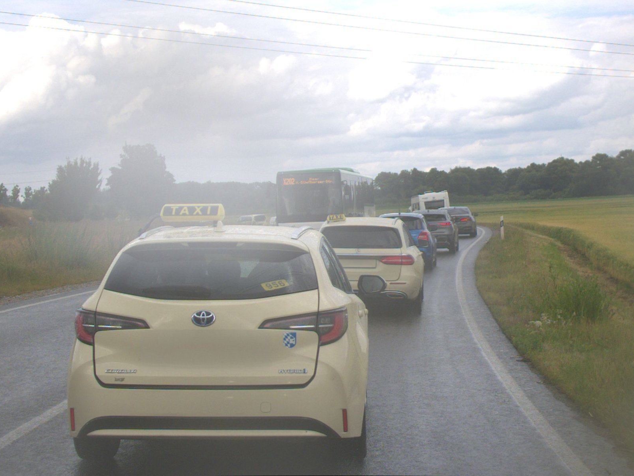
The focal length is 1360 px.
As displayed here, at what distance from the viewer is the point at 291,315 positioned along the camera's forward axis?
7.23 meters

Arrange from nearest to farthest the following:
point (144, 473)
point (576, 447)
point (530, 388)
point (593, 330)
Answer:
point (144, 473) < point (576, 447) < point (530, 388) < point (593, 330)

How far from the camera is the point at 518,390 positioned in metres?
11.6

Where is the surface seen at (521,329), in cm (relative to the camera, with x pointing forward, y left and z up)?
(1727, -260, -115)

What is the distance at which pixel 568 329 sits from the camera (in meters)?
16.3

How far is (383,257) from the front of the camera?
19.7 meters

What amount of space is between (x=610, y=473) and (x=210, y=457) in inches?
93.0

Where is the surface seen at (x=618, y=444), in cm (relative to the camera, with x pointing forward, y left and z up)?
(897, -199, -136)

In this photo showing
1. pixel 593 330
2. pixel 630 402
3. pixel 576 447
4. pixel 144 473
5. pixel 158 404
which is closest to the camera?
pixel 158 404

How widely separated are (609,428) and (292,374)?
3.31 metres

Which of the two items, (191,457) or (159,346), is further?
(191,457)

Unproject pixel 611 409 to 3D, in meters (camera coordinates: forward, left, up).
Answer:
(9.99, -2.16, -1.25)

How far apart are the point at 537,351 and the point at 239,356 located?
7.73 m

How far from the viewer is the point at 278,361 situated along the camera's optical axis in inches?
282

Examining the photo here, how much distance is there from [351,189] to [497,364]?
38417 millimetres

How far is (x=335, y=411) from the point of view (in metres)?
7.18

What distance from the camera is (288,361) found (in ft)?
23.5

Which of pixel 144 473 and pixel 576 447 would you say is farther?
pixel 576 447

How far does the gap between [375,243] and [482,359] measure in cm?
563

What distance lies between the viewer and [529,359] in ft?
46.5

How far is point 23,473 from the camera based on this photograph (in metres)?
7.97

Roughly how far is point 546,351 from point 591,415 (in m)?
4.09

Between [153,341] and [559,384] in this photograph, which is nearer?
[153,341]
